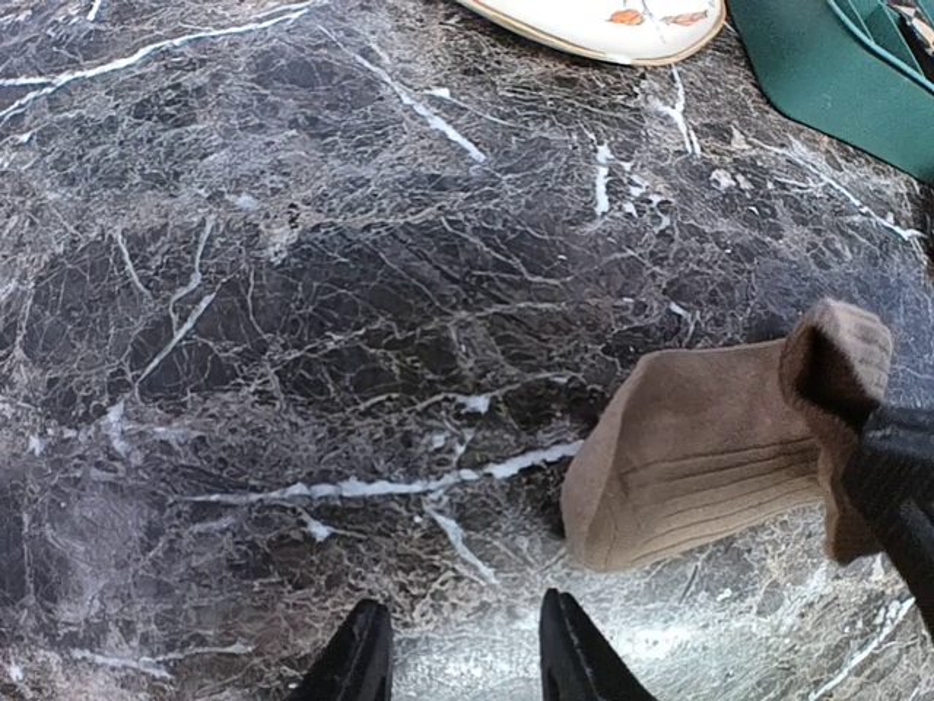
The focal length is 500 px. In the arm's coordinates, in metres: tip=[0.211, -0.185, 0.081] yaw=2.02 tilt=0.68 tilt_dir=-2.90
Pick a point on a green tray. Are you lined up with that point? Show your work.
Green tray: pixel (835, 66)
Going straight down, the gripper lands at: (432, 560)
Offset right in the picture ≈ 0.206 m
Offset up in the picture ≈ 0.217 m
Picture right, in the arm's axes = (cos(yaw), sin(yaw)) = (cos(2.02), sin(2.02)) = (-0.434, 0.901)
Picture up, in the arm's axes = (-sin(yaw), cos(yaw)) = (-0.901, -0.434)
Move = offset right × picture right + offset up × picture up = 0.206 × (-0.434, 0.901) + 0.217 × (-0.901, -0.434) = (-0.285, 0.091) m
New position = tip + move = (0.211, -0.185) + (-0.285, 0.091) = (-0.074, -0.094) m
Length of the move = √((-0.285)² + 0.091²) = 0.299 m
Lined up (within 0.02 m)? 0.299 ≥ 0.02, so no
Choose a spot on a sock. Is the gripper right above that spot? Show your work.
Sock: pixel (695, 453)
Going straight down, the gripper lands at: (432, 560)
Offset right in the picture ≈ 0.097 m
Offset up in the picture ≈ 0.033 m
Picture right, in the arm's axes = (cos(yaw), sin(yaw)) = (cos(2.02), sin(2.02)) = (-0.434, 0.901)
Picture up, in the arm's axes = (-sin(yaw), cos(yaw)) = (-0.901, -0.434)
Move = offset right × picture right + offset up × picture up = 0.097 × (-0.434, 0.901) + 0.033 × (-0.901, -0.434) = (-0.072, 0.073) m
New position = tip + move = (0.211, -0.185) + (-0.072, 0.073) = (0.139, -0.112) m
Length of the move = √((-0.072)² + 0.073²) = 0.103 m
Lined up (within 0.02 m)? 0.103 ≥ 0.02, so no
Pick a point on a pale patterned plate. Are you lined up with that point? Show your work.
Pale patterned plate: pixel (644, 32)
Going straight down, the gripper lands at: (432, 560)
Offset right in the picture ≈ 0.113 m
Offset up in the picture ≈ 0.249 m
Picture right, in the arm's axes = (cos(yaw), sin(yaw)) = (cos(2.02), sin(2.02)) = (-0.434, 0.901)
Picture up, in the arm's axes = (-sin(yaw), cos(yaw)) = (-0.901, -0.434)
Move = offset right × picture right + offset up × picture up = 0.113 × (-0.434, 0.901) + 0.249 × (-0.901, -0.434) = (-0.273, -0.006) m
New position = tip + move = (0.211, -0.185) + (-0.273, -0.006) = (-0.062, -0.191) m
Length of the move = √((-0.273)² + (-0.006)²) = 0.273 m
Lined up (within 0.02 m)? 0.273 ≥ 0.02, so no
